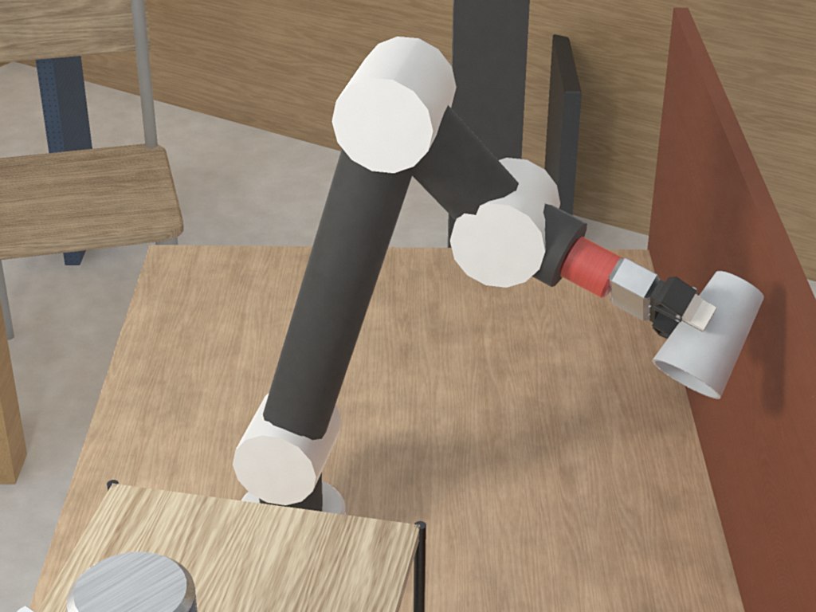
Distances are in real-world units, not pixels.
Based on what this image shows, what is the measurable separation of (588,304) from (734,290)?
68.9 centimetres

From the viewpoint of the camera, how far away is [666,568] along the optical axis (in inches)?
60.73

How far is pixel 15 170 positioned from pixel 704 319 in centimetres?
218.0

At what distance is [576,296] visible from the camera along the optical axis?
2.015m

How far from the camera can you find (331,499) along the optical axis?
1.584 m

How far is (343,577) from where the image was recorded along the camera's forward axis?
0.926 m

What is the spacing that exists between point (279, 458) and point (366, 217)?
301mm

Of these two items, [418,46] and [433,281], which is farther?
[433,281]

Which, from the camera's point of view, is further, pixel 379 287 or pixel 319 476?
pixel 379 287

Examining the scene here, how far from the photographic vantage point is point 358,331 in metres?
1.418

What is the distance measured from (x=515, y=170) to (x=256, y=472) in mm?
417

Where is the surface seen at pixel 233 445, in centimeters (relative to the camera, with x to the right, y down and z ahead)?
(-21.1, 16.8, 172.3)

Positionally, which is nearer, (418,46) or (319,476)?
(418,46)

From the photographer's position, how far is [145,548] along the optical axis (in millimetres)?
948

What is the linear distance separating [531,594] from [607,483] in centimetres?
21.2

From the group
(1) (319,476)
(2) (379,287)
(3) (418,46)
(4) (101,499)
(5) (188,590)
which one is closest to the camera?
(5) (188,590)

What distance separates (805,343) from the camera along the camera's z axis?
126.5 cm

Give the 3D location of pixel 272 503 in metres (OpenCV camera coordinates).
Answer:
(-0.146, 0.212, 1.531)

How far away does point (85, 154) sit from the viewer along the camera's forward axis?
3.195 metres

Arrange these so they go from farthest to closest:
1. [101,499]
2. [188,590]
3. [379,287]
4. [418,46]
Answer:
[379,287], [101,499], [418,46], [188,590]

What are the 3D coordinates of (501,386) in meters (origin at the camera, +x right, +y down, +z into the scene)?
(0.120, 0.103, 1.830)

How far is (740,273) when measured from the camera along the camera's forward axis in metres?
1.521

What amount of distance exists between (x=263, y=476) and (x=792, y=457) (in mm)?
538
